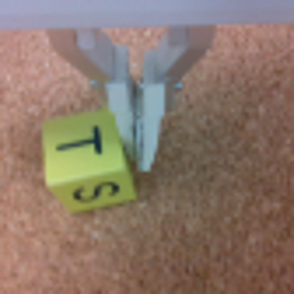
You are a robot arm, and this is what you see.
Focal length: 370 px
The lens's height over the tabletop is 17.7 cm.
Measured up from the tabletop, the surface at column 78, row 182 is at 3.1 cm.
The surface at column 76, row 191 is 2.3 cm above the tabletop.
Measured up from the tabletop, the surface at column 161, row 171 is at 0.0 cm.
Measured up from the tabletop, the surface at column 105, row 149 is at 3.6 cm.
